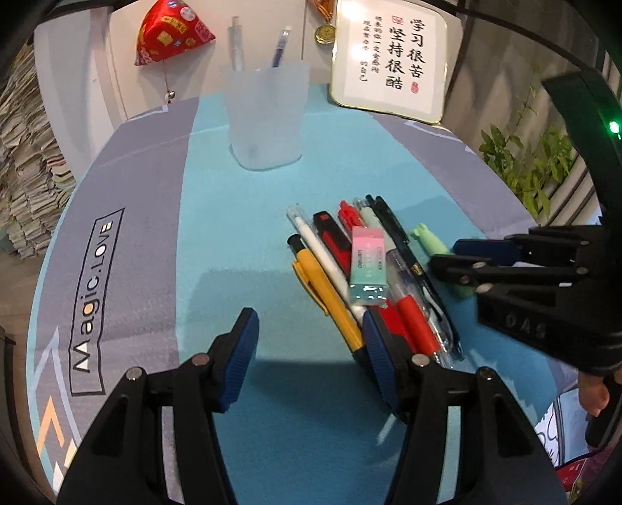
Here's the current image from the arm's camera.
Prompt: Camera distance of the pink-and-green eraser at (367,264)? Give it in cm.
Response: 13.1 cm

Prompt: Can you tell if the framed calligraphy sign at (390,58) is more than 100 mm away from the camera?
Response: yes

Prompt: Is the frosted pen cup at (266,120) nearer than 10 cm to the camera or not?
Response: no

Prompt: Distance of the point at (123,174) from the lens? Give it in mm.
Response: 199 mm

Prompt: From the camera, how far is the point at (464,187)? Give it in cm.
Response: 22.4 cm

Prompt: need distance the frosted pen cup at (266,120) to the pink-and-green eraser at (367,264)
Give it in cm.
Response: 13.6 cm

